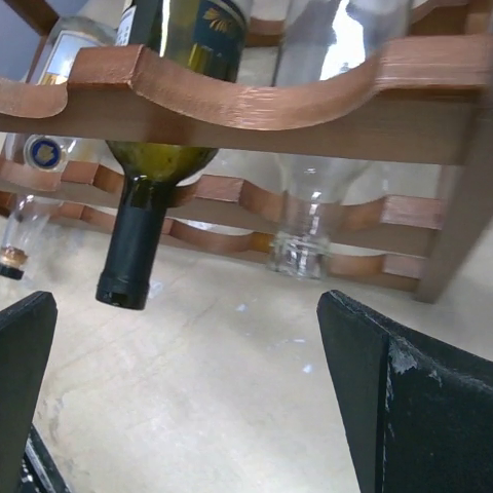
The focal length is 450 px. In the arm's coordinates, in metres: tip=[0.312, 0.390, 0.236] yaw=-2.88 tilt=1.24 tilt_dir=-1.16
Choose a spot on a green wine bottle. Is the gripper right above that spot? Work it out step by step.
Green wine bottle: at (190, 30)
Going straight down, the gripper lands at: (303, 356)
Error right in the image ≈ -0.014 m
Error up in the image ≈ 0.151 m
Image right, in the arm's axes = (cos(yaw), sin(yaw)) = (cos(-2.88), sin(-2.88)) = (-0.966, -0.259)
Image up, in the arm's axes = (-sin(yaw), cos(yaw)) = (0.259, -0.966)
Move = error right · image right + error up · image up = -0.014 · (-0.966, -0.259) + 0.151 · (0.259, -0.966) = (0.053, -0.142) m
Goal = tip + move = (0.312, 0.390) + (0.053, -0.142) = (0.365, 0.248) m
Distance to move = √(0.053² + (-0.142)²) = 0.152 m
Lined up (within 0.02 m)? 0.152 ≥ 0.02, so no
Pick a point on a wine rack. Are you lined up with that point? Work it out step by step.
Wine rack: at (453, 103)
Going straight down, the gripper lands at: (303, 356)
Error right in the image ≈ 0.080 m
Error up in the image ≈ 0.030 m
Image right, in the arm's axes = (cos(yaw), sin(yaw)) = (cos(-2.88), sin(-2.88)) = (-0.966, -0.259)
Image up, in the arm's axes = (-sin(yaw), cos(yaw)) = (0.259, -0.966)
Move = error right · image right + error up · image up = 0.080 · (-0.966, -0.259) + 0.030 · (0.259, -0.966) = (-0.070, -0.050) m
Goal = tip + move = (0.312, 0.390) + (-0.070, -0.050) = (0.242, 0.340) m
Distance to move = √((-0.070)² + (-0.050)²) = 0.086 m
Lined up (within 0.02 m)? 0.086 ≥ 0.02, so no
